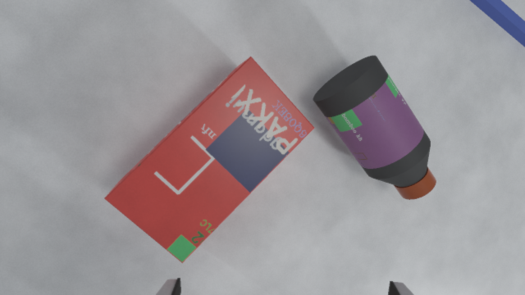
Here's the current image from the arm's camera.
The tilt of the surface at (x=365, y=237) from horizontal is 0°.
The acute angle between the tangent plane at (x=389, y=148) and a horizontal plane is 28°.
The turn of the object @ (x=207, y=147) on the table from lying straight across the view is 44°.
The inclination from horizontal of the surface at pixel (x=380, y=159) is 49°.
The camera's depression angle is 75°.
